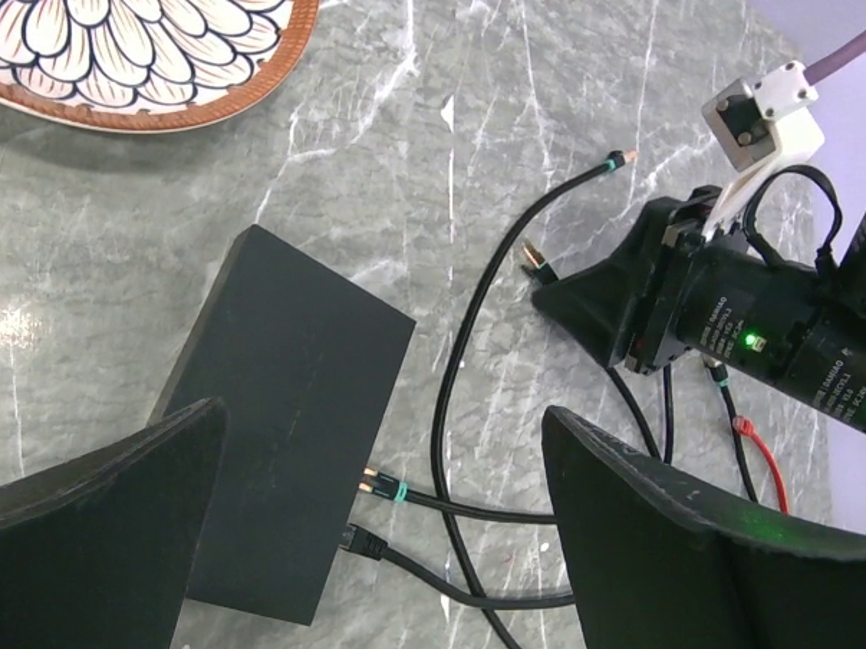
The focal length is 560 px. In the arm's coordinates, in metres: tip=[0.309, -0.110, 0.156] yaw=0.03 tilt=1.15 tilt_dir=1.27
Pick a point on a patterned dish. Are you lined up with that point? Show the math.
Patterned dish: at (114, 65)
Spot straight below the gripper: (216, 424)
Gap right in the image ≈ -0.060 m
Gap up in the image ≈ 0.151 m
Image right, in the arm's axes = (cos(yaw), sin(yaw)) = (cos(0.03), sin(0.03)) = (1.000, 0.030)
Image up, in the arm's axes = (-sin(yaw), cos(yaw)) = (-0.030, 1.000)
Move = gap right × image right + gap up × image up = -0.060 × (1.000, 0.030) + 0.151 × (-0.030, 1.000) = (-0.065, 0.149) m
New position = tip + move = (0.309, -0.110) + (-0.065, 0.149) = (0.244, 0.039) m
Length of the move = √((-0.065)² + 0.149²) = 0.163 m
Lined up (within 0.02 m)? 0.163 ≥ 0.02, so no
